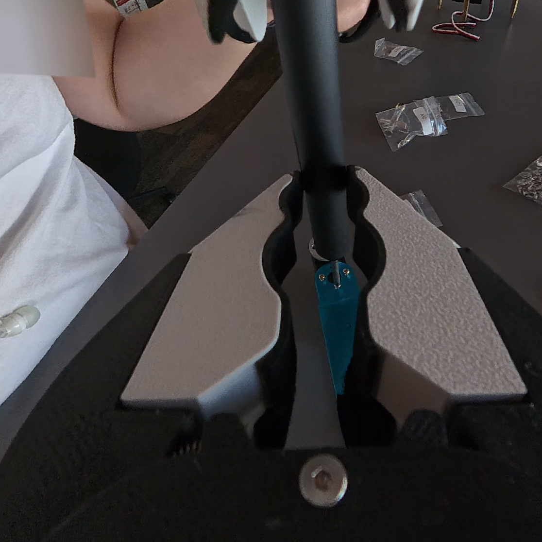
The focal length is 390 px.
Operator: What's the range from the camera to the dark grey table at (520, 69), in cm? Reply in plain English.
Robot: The dark grey table at (520, 69) sits 36.3cm from the camera.
Operator: Give the depth of the small blue bracket at (335, 316) relative to the camera. Answer in cm. Reply in plain English.
Robot: The small blue bracket at (335, 316) sits 20.6cm from the camera.
Operator: how far point (258, 443) from the dark grey table at (520, 69)
Answer in cm. Reply in plain English.
Robot: As the crow flies, point (258, 443) to the dark grey table at (520, 69) is 43.4cm.
Operator: Work out which of point (258, 443) and point (124, 290) is closer to the camera. Reply in plain English.
Robot: Between point (258, 443) and point (124, 290), the one closer to the camera is point (258, 443).
Operator: How far back from the lens is point (279, 427), in cm? Reply in plain English.
Robot: Point (279, 427) has a depth from the camera of 23.4cm.
Operator: Depth estimate for point (351, 310), please. Answer in cm. Reply in plain English.
Robot: Looking through the camera, point (351, 310) is about 20.5cm away.
